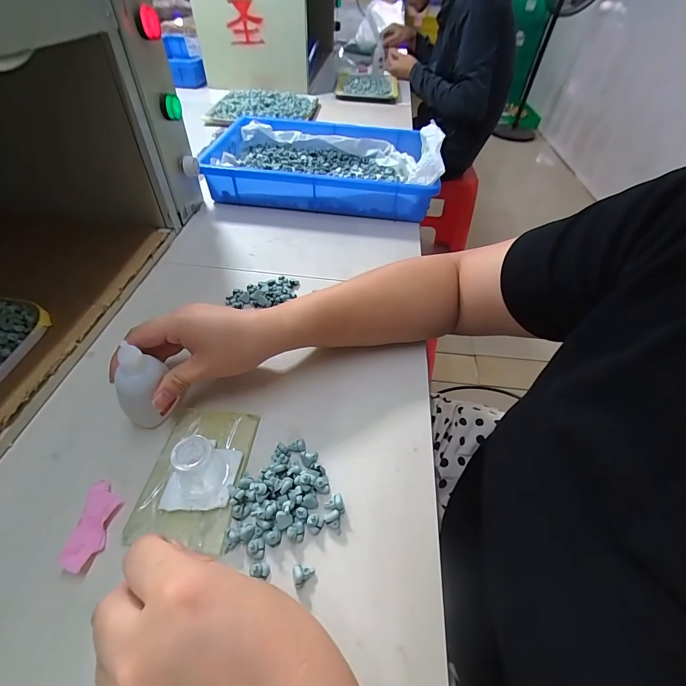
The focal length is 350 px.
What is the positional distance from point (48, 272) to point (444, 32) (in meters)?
1.287

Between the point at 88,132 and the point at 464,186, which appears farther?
the point at 464,186

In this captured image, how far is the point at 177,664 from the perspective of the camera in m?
0.124

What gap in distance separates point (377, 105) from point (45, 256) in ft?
3.060

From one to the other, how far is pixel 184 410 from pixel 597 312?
0.329 meters

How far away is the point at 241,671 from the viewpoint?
126 millimetres

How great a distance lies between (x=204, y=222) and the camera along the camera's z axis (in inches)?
20.53

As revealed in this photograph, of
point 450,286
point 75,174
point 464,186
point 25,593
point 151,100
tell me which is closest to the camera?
point 25,593

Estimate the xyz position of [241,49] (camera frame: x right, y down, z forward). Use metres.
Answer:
(-0.295, -0.854, 1.007)

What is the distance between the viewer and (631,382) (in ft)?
0.662

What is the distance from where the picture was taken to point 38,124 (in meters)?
0.414

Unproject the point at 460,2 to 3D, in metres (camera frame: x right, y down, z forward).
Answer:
(0.343, -0.990, 1.006)

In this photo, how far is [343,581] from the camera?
230mm

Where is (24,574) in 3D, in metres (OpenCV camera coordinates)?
(-0.215, 0.156, 0.234)

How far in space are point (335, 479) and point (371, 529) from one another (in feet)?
0.146

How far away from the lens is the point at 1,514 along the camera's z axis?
0.250 meters

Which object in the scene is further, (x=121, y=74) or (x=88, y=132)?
(x=88, y=132)

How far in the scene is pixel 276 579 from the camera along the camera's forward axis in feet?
0.750

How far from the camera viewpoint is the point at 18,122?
0.413m

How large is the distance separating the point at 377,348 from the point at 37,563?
1.018 ft

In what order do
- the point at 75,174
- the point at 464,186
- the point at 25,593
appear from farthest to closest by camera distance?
the point at 464,186 → the point at 75,174 → the point at 25,593

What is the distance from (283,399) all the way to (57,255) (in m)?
0.448
